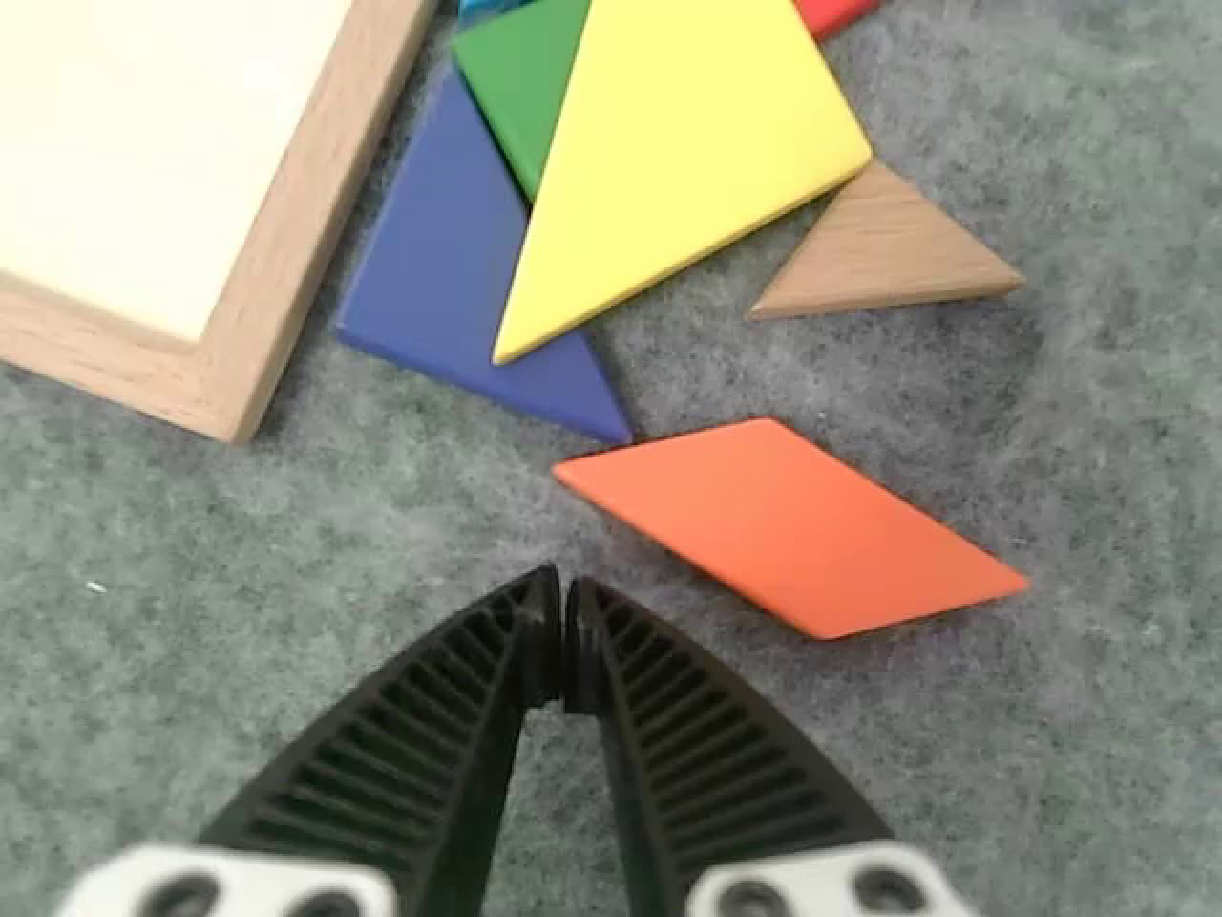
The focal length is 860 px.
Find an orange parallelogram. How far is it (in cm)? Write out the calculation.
Pixel: (795, 526)
Edge pixels: (747, 595), (833, 457)
Span in the image = √((833 - 747)² + (595 - 457)²) = 163 px
Actual span ≈ 2.5 cm
Distance = focal length × actual span / span in the image = 860 × 2.5 / 163 = 13.2 cm
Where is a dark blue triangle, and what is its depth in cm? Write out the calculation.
Pixel: (451, 287)
Edge pixels: (351, 344), (514, 265)
Span in the image = √((514 - 351)² + (344 - 265)²) = 181 px
Actual span ≈ 2.6 cm
Distance = focal length × actual span / span in the image = 860 × 2.6 / 181 = 12.4 cm
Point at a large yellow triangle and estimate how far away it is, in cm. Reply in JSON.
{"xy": [671, 134], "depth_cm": 13.1}
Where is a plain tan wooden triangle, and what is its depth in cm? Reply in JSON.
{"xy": [879, 249], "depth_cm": 13.9}
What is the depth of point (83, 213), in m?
0.13
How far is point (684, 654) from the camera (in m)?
0.11
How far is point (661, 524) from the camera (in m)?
0.13
